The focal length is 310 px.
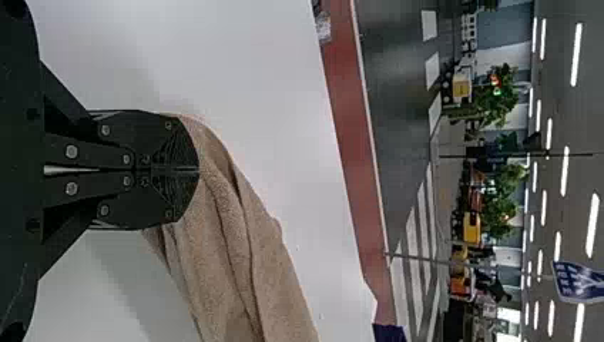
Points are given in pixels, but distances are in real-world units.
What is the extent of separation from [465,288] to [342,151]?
23.973 ft

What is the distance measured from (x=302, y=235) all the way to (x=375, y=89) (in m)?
3.216

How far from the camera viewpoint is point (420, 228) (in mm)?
5544

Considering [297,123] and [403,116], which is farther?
[403,116]

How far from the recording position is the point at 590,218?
5727 millimetres

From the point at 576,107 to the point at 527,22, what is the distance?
7549 mm

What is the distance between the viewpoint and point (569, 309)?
22.846ft

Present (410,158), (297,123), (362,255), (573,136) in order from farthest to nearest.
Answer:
(573,136)
(410,158)
(362,255)
(297,123)

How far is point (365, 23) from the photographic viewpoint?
311.7cm

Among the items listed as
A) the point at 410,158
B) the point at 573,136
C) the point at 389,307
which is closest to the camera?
the point at 389,307

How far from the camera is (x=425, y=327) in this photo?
234.81 inches

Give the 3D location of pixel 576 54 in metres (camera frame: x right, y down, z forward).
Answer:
(5.824, -2.442, 6.499)

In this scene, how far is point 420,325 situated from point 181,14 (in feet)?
21.396

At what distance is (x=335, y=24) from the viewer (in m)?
2.499

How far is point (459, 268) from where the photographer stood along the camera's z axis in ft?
27.833

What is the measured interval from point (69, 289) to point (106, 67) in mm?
162

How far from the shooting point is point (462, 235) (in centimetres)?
907.0

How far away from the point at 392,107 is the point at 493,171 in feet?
35.012

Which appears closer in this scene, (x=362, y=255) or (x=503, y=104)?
(x=362, y=255)

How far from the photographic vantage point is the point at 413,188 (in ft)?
16.528

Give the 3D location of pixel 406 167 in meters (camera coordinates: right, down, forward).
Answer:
(1.580, -0.034, 4.662)

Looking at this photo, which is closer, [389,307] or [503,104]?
[389,307]

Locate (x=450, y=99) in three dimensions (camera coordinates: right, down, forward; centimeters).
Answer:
(397.5, -189.0, 820.7)
